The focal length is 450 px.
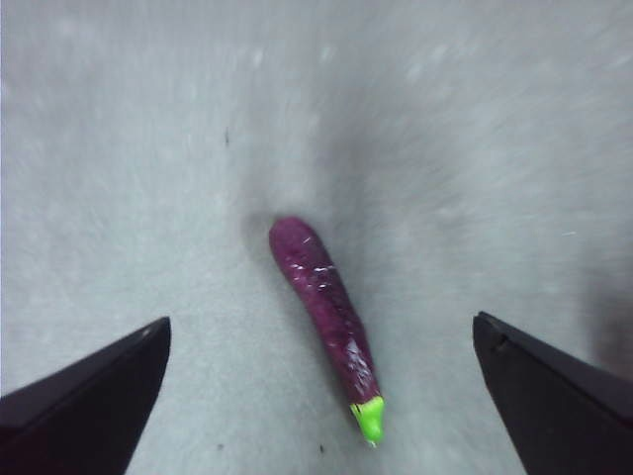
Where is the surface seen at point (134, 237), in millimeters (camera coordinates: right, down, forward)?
(-157, -1, 373)

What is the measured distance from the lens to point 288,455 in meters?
0.33

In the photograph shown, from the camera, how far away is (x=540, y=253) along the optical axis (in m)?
0.36

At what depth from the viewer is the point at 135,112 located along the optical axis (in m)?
0.41

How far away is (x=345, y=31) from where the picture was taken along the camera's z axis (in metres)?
0.43

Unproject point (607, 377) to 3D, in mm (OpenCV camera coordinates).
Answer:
(58, 29, 93)

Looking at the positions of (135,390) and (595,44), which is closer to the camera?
(135,390)

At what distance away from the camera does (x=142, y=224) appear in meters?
0.38

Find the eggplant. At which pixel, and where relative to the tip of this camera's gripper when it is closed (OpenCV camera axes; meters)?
(322, 298), offset (-0.001, 0.016, 0.187)

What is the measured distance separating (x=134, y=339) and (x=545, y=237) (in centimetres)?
34.0

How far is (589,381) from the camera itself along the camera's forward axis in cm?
9.0

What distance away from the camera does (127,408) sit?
105 mm

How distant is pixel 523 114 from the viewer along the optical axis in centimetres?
39.6

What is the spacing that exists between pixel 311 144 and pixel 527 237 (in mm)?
196

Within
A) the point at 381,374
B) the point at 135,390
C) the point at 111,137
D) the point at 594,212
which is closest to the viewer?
the point at 135,390

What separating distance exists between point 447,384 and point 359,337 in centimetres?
8.0

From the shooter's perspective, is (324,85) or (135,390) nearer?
(135,390)

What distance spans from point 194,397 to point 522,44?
1.369 ft
